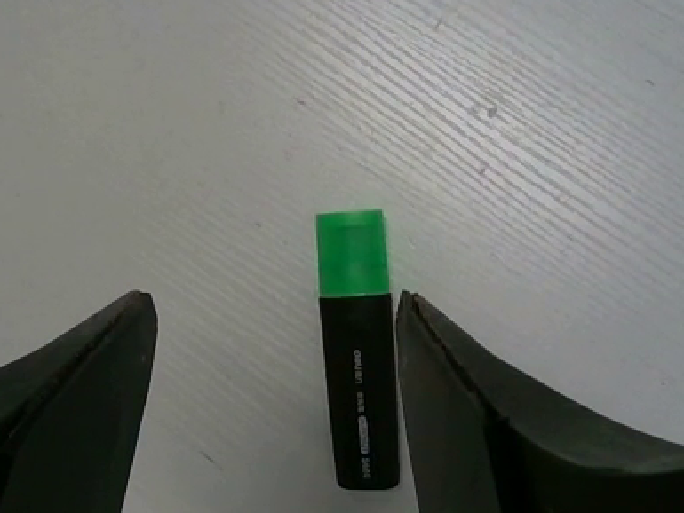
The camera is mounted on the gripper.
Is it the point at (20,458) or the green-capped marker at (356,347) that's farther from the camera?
green-capped marker at (356,347)
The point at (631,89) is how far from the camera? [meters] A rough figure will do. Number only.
0.26
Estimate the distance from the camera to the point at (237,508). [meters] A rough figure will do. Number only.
0.28
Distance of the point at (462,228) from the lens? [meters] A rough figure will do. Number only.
0.27
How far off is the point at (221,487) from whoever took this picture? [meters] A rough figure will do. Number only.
0.28
